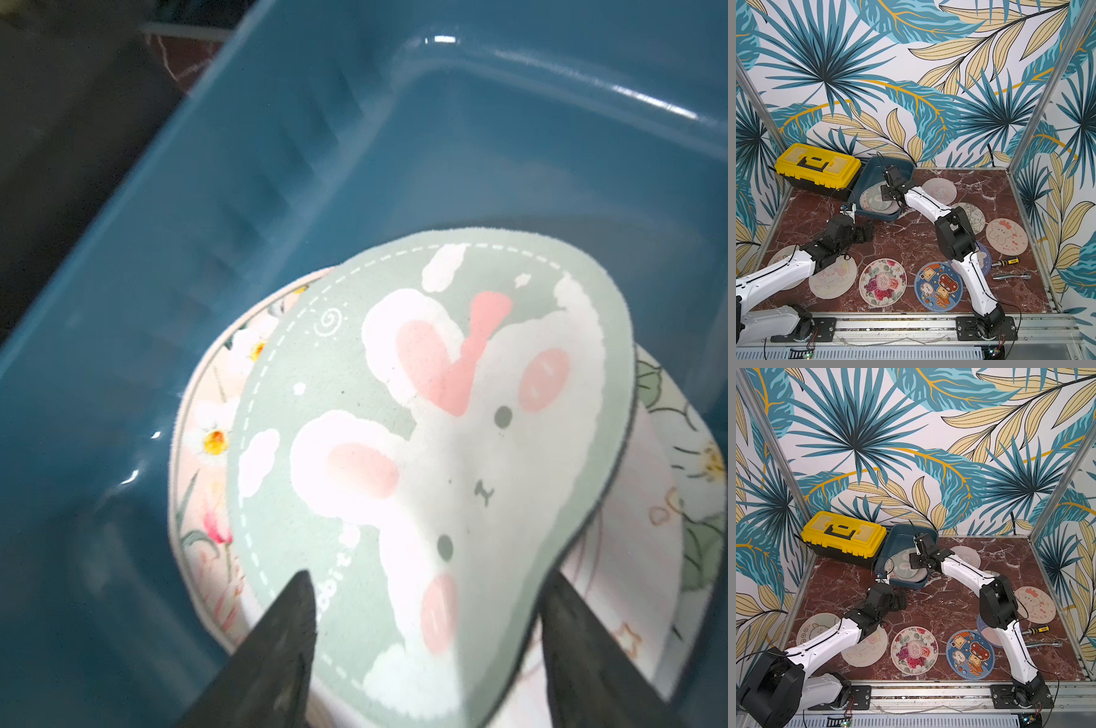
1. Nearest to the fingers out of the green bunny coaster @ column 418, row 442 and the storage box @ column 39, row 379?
the green bunny coaster
